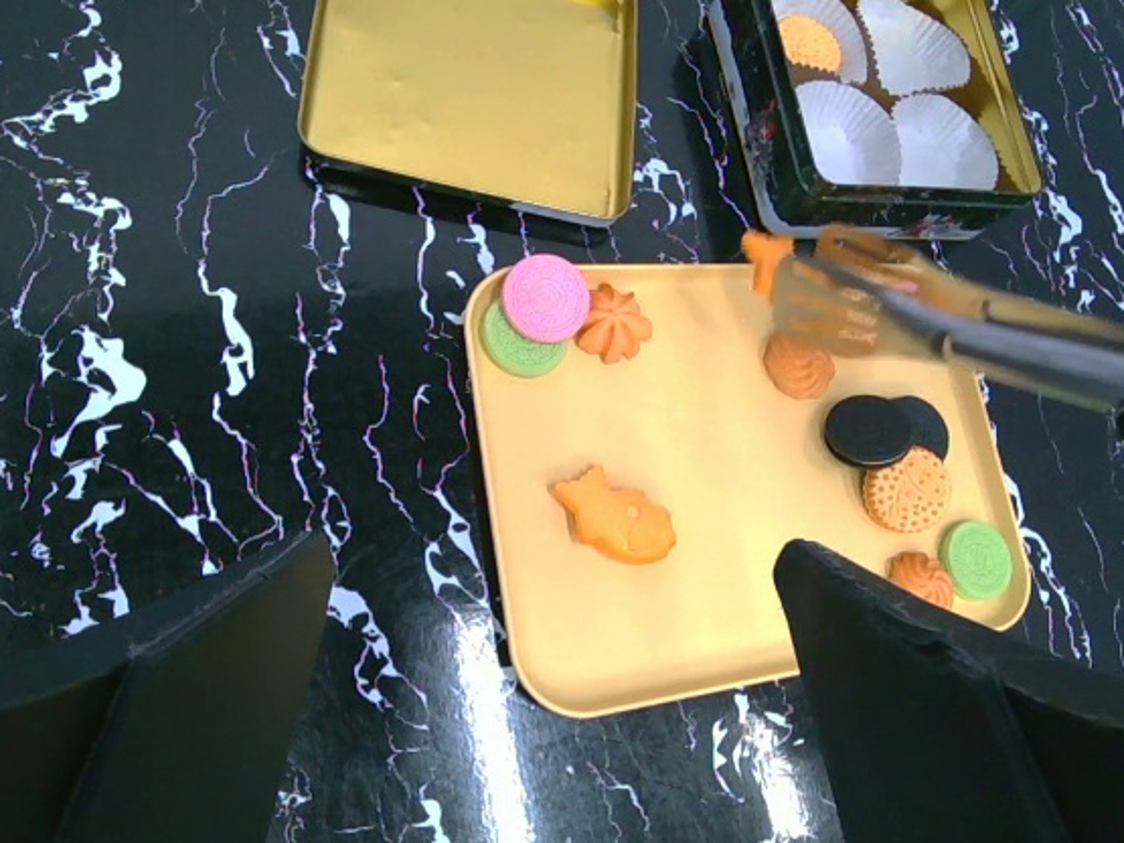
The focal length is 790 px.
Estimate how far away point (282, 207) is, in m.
0.382
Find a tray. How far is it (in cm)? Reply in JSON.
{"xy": [687, 422], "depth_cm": 41.7}
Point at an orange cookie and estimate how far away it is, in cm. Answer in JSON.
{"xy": [908, 493], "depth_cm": 42.8}
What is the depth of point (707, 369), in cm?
42.9
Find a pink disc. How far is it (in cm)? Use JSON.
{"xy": [547, 294], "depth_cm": 39.0}
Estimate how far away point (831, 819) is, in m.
0.390
